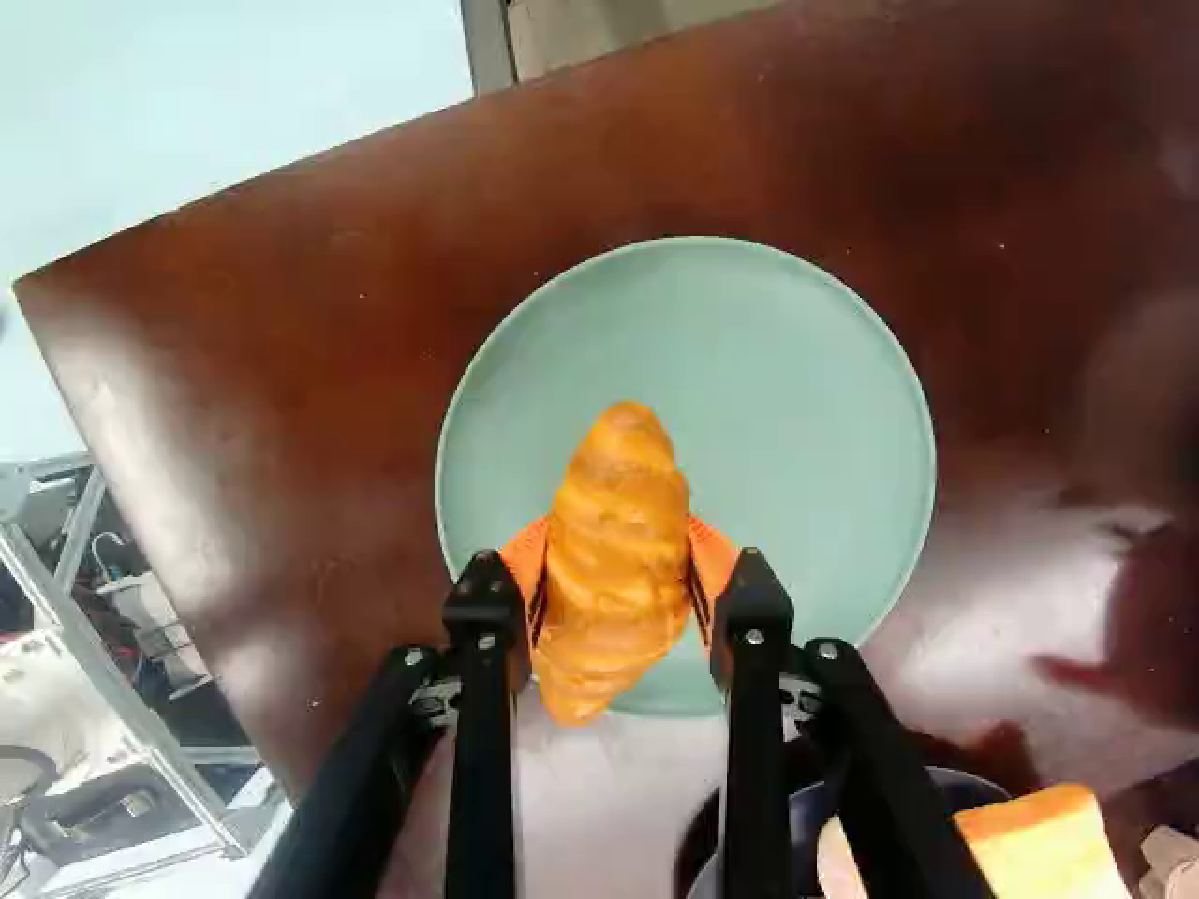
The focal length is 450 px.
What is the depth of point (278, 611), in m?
0.25
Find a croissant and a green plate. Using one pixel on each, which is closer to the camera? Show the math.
Croissant: at (619, 604), depth ≈ 16.1 cm
Green plate: at (784, 394), depth ≈ 22.8 cm
Comparison: 16.1 < 22.8
Closer: croissant
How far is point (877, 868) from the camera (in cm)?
8.7
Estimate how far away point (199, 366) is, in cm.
22.4
